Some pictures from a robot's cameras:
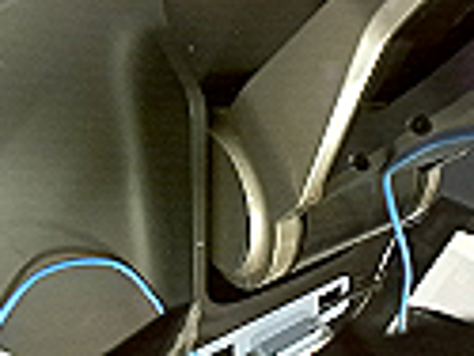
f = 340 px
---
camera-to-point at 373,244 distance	428 mm
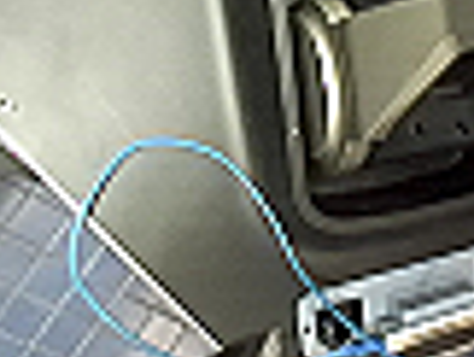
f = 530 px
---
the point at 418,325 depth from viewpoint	389 mm
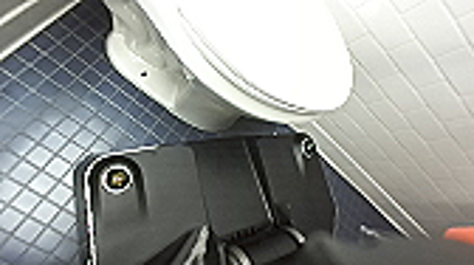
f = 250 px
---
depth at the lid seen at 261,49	518 mm
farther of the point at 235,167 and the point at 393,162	the point at 393,162
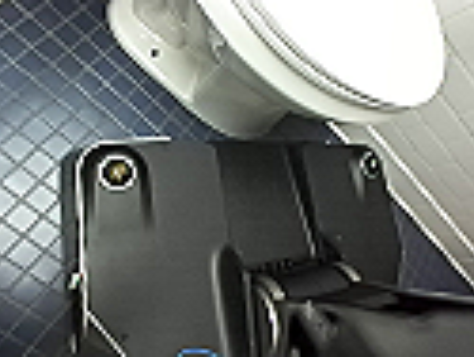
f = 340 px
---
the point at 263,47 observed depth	491 mm
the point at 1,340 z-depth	630 mm
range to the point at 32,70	731 mm
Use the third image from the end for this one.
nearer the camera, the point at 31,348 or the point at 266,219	the point at 266,219
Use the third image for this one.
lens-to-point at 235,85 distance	498 mm
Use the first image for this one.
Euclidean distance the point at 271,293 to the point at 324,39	229 mm
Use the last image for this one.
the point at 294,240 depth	650 mm
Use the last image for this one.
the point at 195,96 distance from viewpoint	863 mm
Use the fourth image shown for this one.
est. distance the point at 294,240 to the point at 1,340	584 mm
